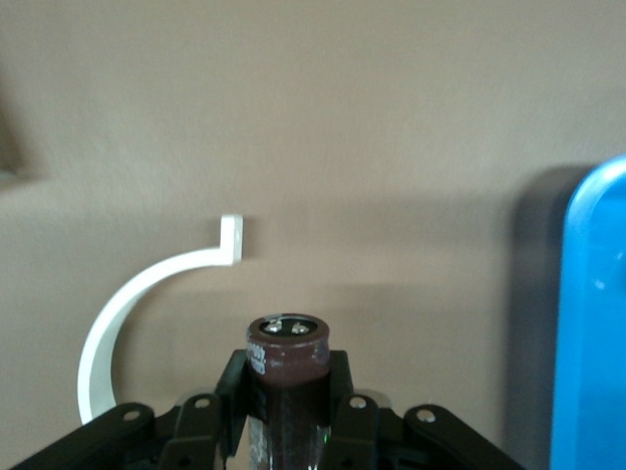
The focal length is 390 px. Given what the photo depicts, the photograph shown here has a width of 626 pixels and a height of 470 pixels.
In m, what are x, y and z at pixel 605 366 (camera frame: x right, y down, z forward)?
(0.186, 0.084, 0.245)

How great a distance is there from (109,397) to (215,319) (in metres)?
0.079

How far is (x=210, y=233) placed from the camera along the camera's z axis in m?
0.232

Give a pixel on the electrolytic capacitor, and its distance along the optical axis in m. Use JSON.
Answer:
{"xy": [287, 382], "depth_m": 0.129}

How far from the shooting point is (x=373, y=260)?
0.775ft

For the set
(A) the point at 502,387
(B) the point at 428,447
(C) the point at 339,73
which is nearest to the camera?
(B) the point at 428,447

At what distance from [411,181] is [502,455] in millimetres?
164

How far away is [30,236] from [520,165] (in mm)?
296

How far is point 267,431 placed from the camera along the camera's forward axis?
13.2 cm

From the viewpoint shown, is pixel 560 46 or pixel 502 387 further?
pixel 502 387

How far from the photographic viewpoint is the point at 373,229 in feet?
0.769

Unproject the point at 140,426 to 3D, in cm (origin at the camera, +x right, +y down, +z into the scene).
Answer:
(-4.7, 5.2, 10.5)

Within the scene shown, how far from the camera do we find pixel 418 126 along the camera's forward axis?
0.229 metres

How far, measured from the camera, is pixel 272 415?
0.131 metres

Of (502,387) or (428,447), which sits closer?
(428,447)

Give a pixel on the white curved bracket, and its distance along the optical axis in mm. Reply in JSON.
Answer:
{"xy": [111, 317], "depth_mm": 211}

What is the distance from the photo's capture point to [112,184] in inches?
8.96

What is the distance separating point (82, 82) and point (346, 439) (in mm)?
234

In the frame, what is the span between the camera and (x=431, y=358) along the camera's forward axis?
0.244m
